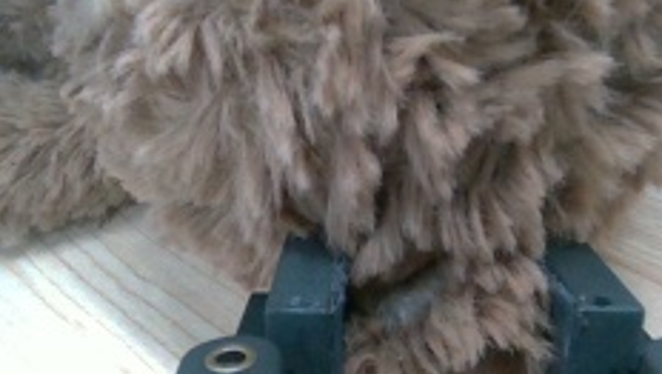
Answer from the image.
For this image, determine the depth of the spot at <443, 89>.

Roughly 72 mm

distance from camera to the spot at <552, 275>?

Roughly 77 mm

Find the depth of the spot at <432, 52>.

Roughly 71 mm

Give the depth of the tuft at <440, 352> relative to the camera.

Roughly 78 mm

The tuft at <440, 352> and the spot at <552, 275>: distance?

Roughly 17 mm

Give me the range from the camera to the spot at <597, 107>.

Roughly 75 mm

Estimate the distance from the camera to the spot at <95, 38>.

Roughly 85 mm

